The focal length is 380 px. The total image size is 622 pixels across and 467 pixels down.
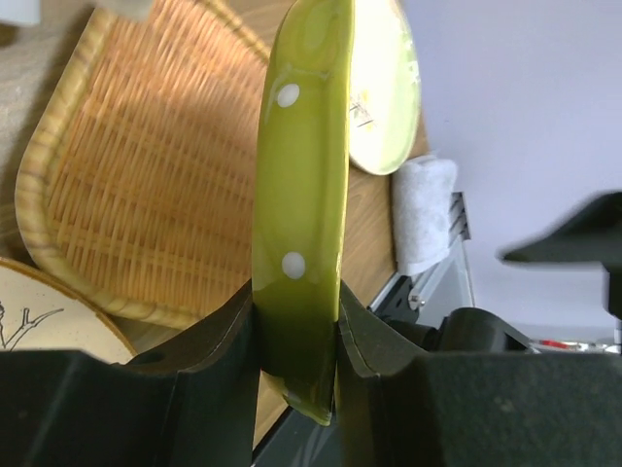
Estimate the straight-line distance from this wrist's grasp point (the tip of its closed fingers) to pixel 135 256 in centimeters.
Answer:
11.1

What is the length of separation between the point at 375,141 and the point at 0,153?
0.333 m

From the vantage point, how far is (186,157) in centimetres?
24.1

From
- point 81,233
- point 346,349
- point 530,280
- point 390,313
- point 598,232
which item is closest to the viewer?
point 346,349

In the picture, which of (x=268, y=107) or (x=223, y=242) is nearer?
(x=268, y=107)

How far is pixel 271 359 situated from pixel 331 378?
0.061 feet

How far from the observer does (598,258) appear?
0.136m

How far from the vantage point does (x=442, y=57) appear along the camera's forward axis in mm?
528

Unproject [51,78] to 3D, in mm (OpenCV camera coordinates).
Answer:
(-131, -80, 188)

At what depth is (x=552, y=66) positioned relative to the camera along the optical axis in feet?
1.536

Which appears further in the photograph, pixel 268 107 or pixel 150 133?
pixel 150 133

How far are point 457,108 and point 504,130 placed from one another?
0.243 ft

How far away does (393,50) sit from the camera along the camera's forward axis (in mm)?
446

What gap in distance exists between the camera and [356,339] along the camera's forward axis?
0.086 metres

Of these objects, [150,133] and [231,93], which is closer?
[150,133]

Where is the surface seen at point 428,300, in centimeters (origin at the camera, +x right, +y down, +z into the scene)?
(16.7, 9.0, 55.3)

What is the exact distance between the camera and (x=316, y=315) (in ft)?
0.338

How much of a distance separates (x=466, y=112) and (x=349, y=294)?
1.706ft

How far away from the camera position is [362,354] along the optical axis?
7.6cm

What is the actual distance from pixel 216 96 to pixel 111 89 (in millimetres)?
72

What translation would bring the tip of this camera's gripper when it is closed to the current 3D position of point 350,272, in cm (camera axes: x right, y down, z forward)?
(4.5, 1.8, 25.4)

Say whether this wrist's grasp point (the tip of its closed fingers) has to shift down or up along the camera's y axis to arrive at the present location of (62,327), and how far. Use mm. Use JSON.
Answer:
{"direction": "down", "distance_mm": 24}

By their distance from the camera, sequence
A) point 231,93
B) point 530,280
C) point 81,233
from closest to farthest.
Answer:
1. point 81,233
2. point 231,93
3. point 530,280

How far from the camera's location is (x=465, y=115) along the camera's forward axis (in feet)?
1.821

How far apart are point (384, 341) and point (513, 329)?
33.7 cm

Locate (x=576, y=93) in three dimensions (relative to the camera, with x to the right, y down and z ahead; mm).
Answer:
(329, -180, 470)

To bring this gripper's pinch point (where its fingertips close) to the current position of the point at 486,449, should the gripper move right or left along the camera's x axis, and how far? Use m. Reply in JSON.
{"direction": "right", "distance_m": 0.020}
